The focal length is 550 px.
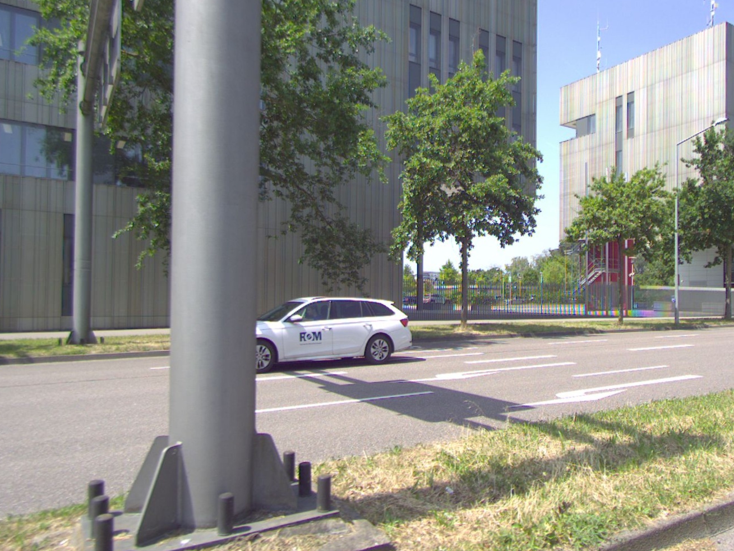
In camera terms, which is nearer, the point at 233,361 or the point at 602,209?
the point at 233,361

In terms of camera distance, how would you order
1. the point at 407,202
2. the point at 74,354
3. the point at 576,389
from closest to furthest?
the point at 576,389 < the point at 74,354 < the point at 407,202

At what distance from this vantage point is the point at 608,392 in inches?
292

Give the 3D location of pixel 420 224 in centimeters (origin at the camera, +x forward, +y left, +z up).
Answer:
(2208, -220, 199)

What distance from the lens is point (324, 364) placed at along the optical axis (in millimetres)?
11326

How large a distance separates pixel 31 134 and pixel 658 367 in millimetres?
26681

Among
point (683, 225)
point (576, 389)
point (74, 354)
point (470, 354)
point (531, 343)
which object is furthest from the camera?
point (683, 225)

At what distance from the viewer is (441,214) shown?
2333 cm

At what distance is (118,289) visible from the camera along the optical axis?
22.3 meters

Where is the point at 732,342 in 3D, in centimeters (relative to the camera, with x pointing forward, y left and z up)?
(1517, -1059, -186)

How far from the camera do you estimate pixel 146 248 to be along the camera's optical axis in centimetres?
2275

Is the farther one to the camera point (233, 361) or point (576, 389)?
point (233, 361)

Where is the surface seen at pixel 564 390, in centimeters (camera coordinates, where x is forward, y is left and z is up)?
(766, -284, -157)

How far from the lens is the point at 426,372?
9.92m

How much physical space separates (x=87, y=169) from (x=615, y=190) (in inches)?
863

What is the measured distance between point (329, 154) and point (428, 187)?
7.72 meters

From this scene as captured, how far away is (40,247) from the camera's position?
2111cm

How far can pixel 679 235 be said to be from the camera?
32190mm

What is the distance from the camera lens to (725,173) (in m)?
31.5

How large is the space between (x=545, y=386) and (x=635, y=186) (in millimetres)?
21192

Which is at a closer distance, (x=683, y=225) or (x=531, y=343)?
(x=531, y=343)

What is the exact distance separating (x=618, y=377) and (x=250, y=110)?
8.02 metres

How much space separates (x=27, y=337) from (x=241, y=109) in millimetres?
17505
